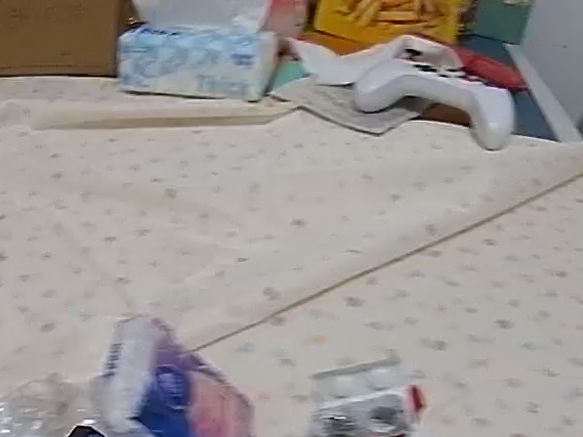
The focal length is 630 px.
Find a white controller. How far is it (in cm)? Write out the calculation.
Position in the image: (393, 81)
Endpoints: (360, 78), (513, 124)
Size in the image = sqrt((513 - 360)^2 + (124 - 78)^2) = 160 px
True size ≈ 15.0 cm
Depth = focal length * true size / size in the image = 630 * 15.0 / 160 = 59.1 cm
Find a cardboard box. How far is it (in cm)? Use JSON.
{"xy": [41, 16], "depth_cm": 53.7}
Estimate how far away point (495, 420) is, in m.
0.30
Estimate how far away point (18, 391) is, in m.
0.25
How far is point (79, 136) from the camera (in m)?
0.47
